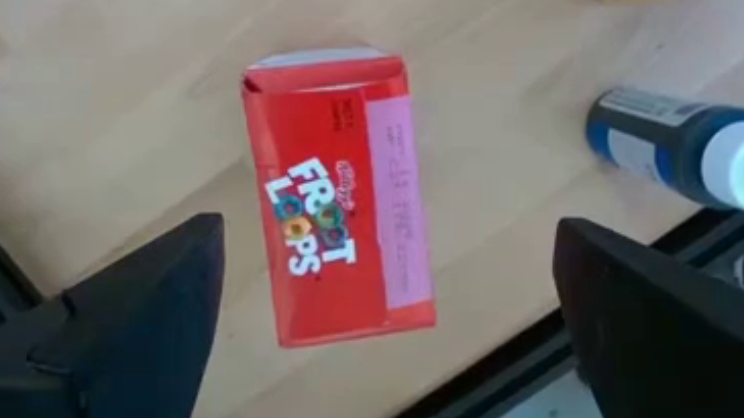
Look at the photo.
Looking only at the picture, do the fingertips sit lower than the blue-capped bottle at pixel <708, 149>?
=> yes
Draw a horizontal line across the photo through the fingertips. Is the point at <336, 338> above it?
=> no
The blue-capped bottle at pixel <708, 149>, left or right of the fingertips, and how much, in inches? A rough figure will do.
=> 4 in right
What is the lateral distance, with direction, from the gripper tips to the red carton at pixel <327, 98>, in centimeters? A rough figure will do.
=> 1 cm left
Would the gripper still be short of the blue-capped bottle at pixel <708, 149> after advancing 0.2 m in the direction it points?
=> no
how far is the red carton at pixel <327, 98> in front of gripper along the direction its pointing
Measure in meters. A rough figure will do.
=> 0.06 m
